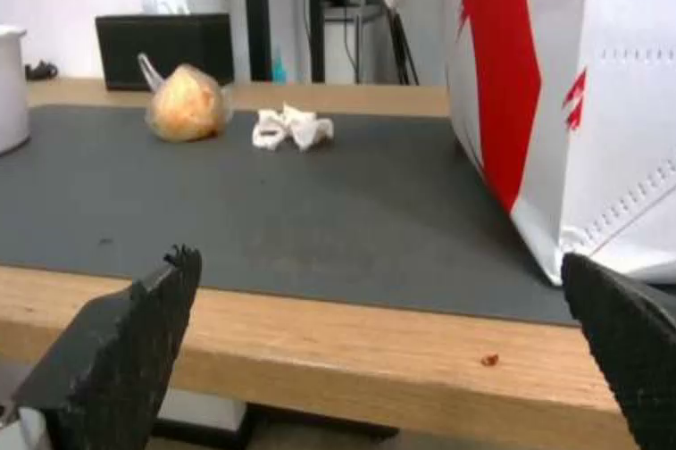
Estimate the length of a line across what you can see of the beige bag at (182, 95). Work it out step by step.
True span ~ 8.0 cm
Opposite edges: (152, 99), (222, 90)
Span in pixels = sqrt((222 - 152)**2 + (99 - 90)**2) = 71 px
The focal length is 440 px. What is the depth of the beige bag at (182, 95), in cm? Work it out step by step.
Distance from the camera = focal length * true span / span in pixels = 440 * 8.0 / 71 = 49.6 cm
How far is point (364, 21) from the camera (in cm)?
207.1
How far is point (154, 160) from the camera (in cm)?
46.6
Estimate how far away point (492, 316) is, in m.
0.249
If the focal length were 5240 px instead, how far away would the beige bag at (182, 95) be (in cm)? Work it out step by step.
Distance from the camera = focal length * true span / span in pixels = 5240 * 8.0 / 71 = 590.4 cm
